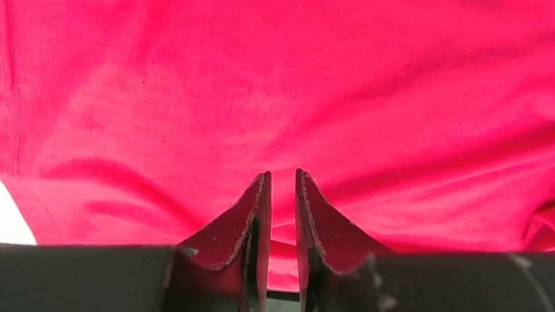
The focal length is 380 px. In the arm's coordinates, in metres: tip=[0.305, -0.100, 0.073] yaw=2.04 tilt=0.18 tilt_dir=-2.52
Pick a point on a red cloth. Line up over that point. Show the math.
Red cloth: at (175, 50)
Going straight down, the gripper lands at: (285, 90)
Error right in the picture ≈ -0.054 m
Error up in the picture ≈ 0.024 m
Picture right, in the arm's axes = (cos(yaw), sin(yaw)) = (cos(2.04), sin(2.04)) = (-0.452, 0.892)
Picture up, in the arm's axes = (-sin(yaw), cos(yaw)) = (-0.892, -0.452)
Move = error right × picture right + error up × picture up = -0.054 × (-0.452, 0.892) + 0.024 × (-0.892, -0.452) = (0.003, -0.059) m
New position = tip + move = (0.305, -0.100) + (0.003, -0.059) = (0.308, -0.159) m
Distance to move = √(0.003² + (-0.059)²) = 0.059 m
Lined up before the move (within 0.02 m)? 0.059 ≥ 0.02, so no
